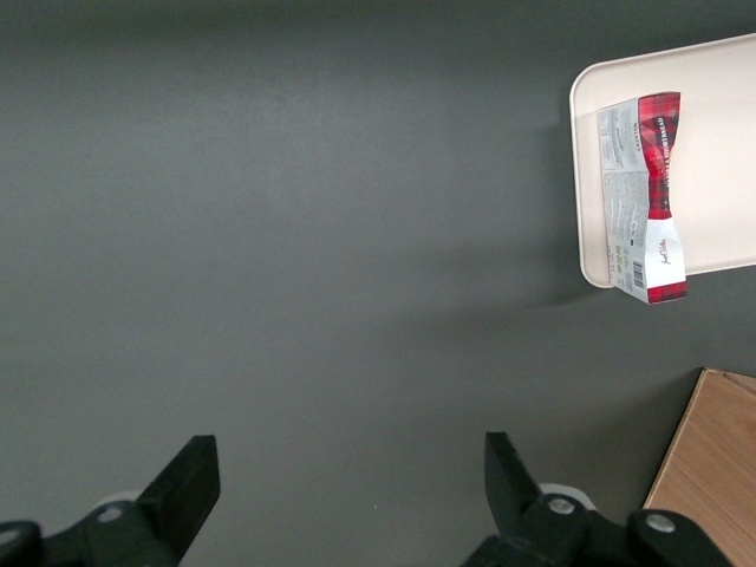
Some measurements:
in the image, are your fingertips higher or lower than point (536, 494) higher
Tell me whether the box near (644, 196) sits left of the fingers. no
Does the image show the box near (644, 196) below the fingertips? no
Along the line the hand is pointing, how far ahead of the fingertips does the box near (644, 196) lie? 32.7cm
